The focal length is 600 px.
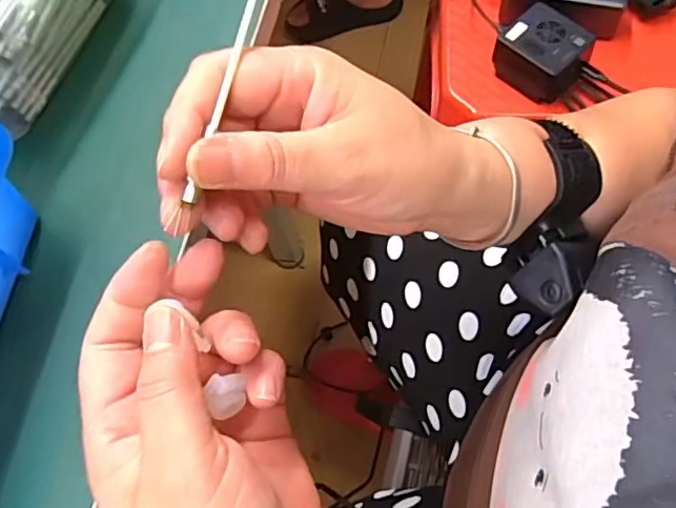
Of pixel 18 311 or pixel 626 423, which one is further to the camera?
pixel 18 311

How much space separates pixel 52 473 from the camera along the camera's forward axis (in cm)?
24.8

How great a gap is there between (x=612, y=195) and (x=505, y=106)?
13.30 inches

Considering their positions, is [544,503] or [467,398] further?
[467,398]

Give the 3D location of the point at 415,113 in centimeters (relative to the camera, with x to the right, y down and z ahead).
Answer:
(3.3, -5.8, 24.9)

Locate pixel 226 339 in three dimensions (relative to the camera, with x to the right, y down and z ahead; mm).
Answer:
(-38, 30, 216)

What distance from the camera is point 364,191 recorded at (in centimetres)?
23.5

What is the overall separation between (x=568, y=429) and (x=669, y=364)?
4.2cm

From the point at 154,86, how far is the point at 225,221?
5.81 inches

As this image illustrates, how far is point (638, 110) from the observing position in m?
0.337

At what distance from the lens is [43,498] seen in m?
0.245

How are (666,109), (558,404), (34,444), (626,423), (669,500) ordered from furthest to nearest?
(666,109) → (34,444) → (558,404) → (626,423) → (669,500)

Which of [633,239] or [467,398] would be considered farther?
[467,398]

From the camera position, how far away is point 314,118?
0.774 ft

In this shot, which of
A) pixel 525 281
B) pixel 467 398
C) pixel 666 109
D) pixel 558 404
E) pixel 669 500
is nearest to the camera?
pixel 669 500

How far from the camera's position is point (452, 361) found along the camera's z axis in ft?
1.545

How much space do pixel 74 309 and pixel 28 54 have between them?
125mm

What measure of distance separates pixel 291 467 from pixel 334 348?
74.6cm

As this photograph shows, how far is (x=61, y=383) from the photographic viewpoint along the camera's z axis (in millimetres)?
261

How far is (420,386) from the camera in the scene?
0.494 meters

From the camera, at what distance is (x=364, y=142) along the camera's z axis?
0.761 feet

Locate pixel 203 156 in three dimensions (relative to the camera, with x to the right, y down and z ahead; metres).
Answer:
(-0.044, -0.032, 0.207)
